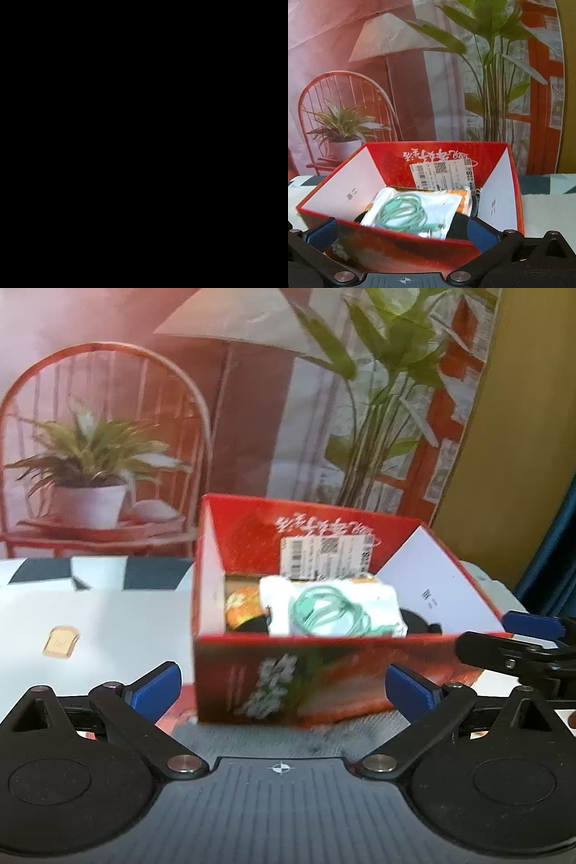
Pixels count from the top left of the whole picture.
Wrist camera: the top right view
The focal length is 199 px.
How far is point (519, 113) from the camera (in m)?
0.469
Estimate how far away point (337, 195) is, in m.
0.351
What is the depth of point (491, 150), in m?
0.346
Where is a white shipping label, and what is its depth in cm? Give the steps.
Pixel: (444, 174)
Endpoints: (413, 178), (473, 172)
Span in pixels = sqrt((473 - 413)**2 + (178 - 172)**2) = 60 px
Actual span ~ 13.3 cm
Depth = focal length * actual span / span in pixels = 199 * 13.3 / 60 = 44.1 cm
